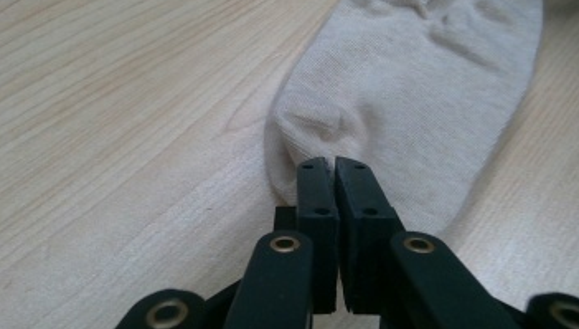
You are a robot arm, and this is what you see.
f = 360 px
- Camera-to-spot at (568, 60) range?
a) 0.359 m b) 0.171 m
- b)
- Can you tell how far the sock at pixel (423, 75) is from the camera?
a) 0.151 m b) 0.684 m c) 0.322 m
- a)
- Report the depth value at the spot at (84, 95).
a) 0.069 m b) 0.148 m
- b)
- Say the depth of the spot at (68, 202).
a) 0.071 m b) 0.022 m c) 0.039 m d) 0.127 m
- d)
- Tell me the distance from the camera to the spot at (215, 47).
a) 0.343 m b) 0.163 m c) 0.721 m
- b)
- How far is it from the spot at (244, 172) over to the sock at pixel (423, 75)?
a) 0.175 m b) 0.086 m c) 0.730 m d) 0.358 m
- b)
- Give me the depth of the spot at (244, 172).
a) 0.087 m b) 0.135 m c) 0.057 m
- b)
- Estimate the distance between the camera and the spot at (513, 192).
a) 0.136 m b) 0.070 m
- a)
